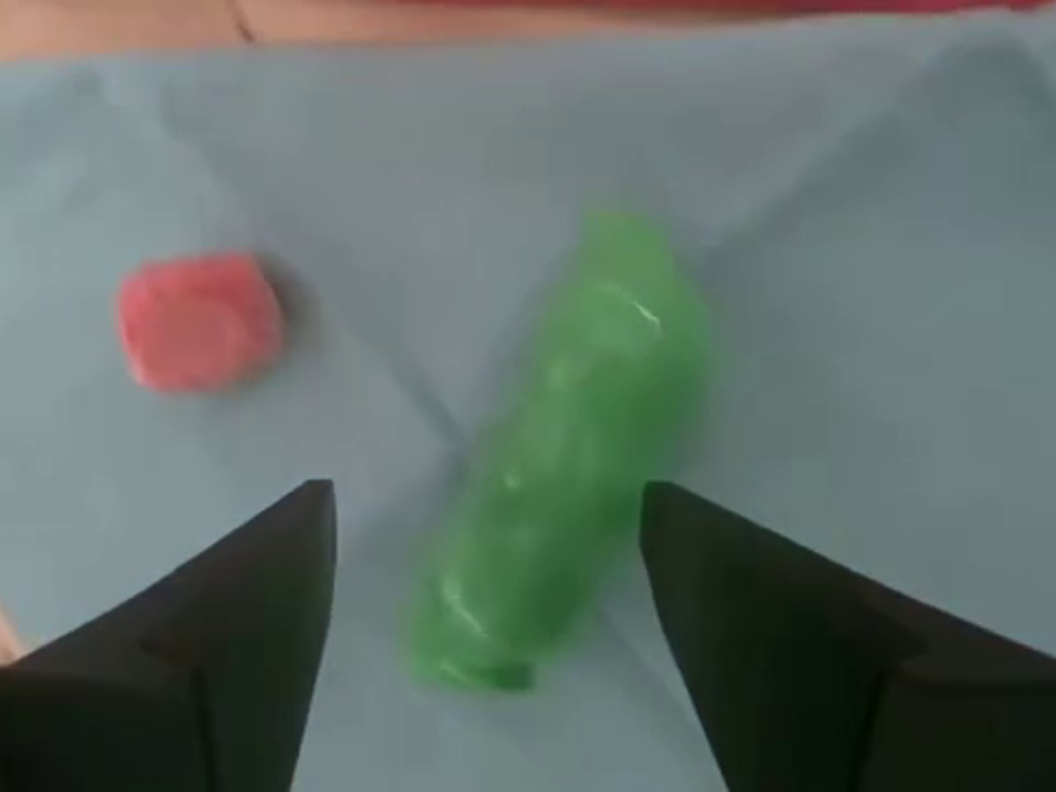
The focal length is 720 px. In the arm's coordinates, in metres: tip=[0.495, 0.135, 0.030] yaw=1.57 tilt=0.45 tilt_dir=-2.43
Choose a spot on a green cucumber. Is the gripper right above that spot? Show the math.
Green cucumber: pixel (562, 518)
Going straight down, the gripper lands at: (518, 501)
Gap right in the picture ~ 0.007 m
Gap up in the picture ~ -0.003 m
Picture right, in the arm's axes = (cos(yaw), sin(yaw)) = (cos(1.57), sin(1.57)) = (0.001, 1.000)
Picture up, in the arm's axes = (-sin(yaw), cos(yaw)) = (-1.000, 0.001)
Move = gap right * picture right + gap up * picture up = 0.007 * (0.001, 1.000) + (-0.003) * (-1.000, 0.001) = (0.003, 0.007) m
Goal = tip + move = (0.495, 0.135) + (0.003, 0.007) = (0.498, 0.142) m
Distance to move = sqrt(0.003**2 + 0.007**2) = 0.008 m
Lined up (within 0.02 m)? 0.008 < 0.02, so yes
